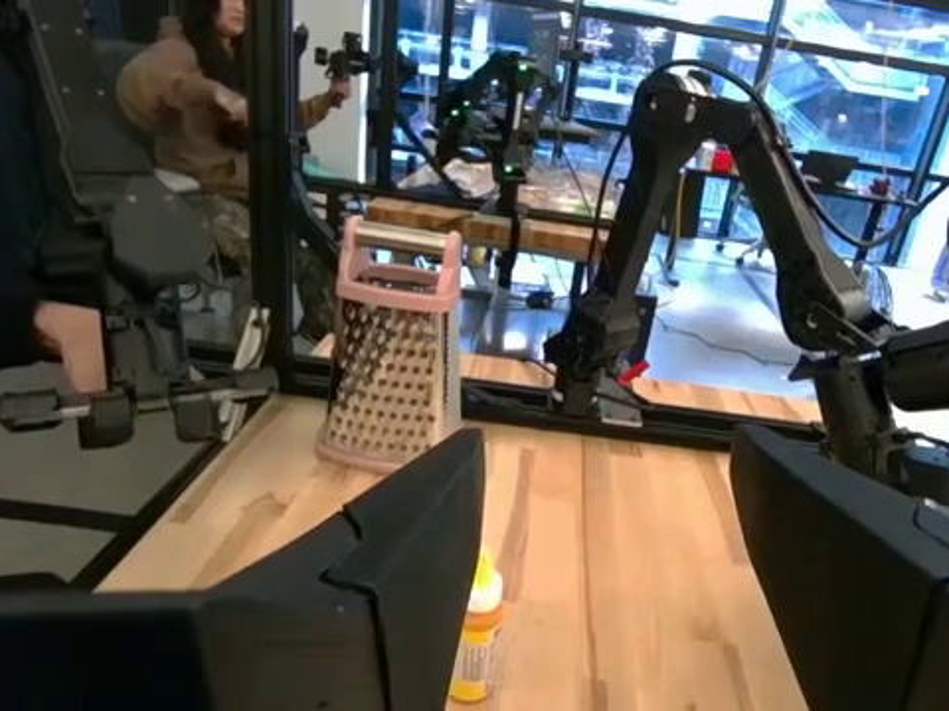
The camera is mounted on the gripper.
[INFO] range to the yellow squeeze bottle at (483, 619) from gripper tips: 34.1 cm
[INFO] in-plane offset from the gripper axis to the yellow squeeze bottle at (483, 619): 6.0 cm left; 24.6 cm down
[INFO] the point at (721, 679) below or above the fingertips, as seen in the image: below
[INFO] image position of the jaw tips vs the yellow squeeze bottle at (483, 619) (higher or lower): higher
